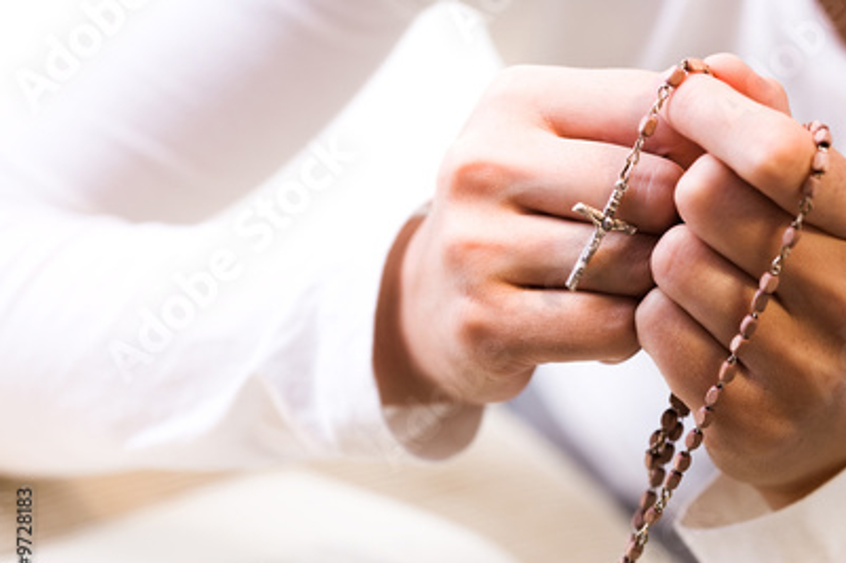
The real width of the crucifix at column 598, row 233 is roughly 0.017m.
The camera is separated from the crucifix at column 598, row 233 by 0.416m.
